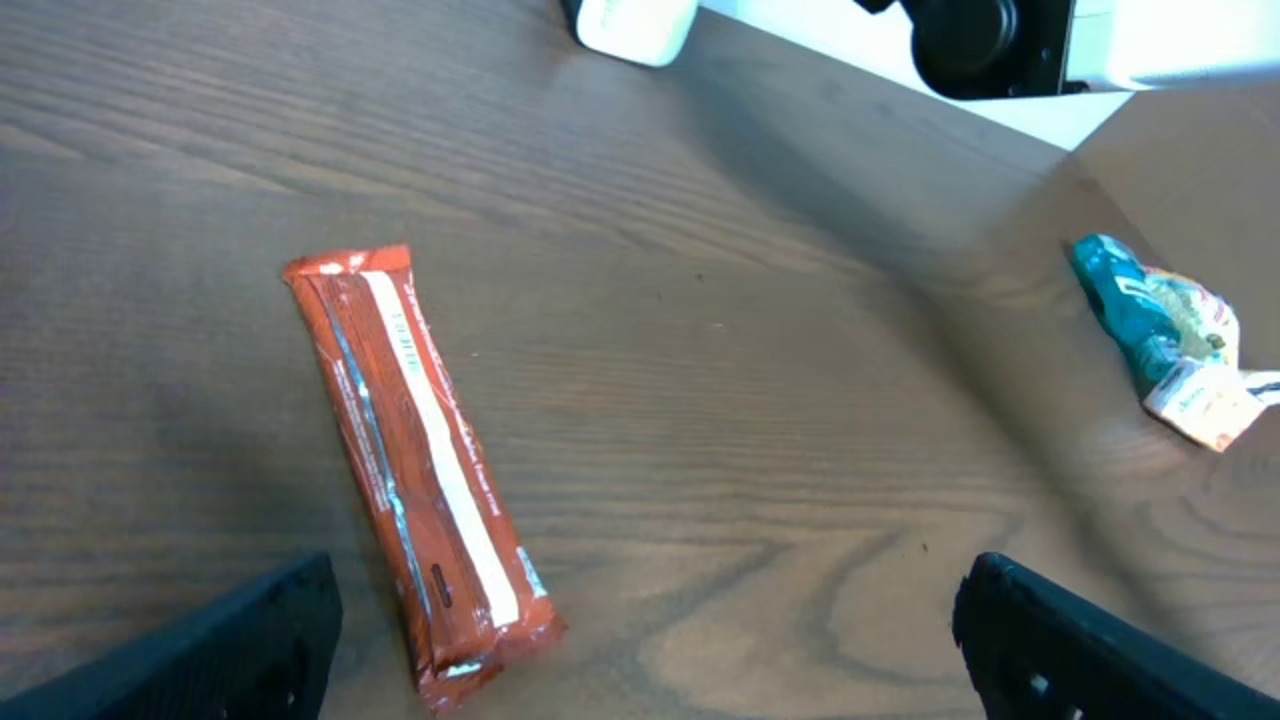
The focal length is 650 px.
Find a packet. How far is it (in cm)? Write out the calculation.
Position in the image: (483, 619)
Edge pixels: (360, 487), (480, 448)
Size in pixels = sqrt((480 - 360)^2 + (487 - 448)^2) = 126 px
True size: about 4.3 cm
Depth = focal length * true size / size in pixels = 650 * 4.3 / 126 = 22.2 cm
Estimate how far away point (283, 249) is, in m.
0.269
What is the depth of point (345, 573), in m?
0.214
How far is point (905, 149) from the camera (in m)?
0.666
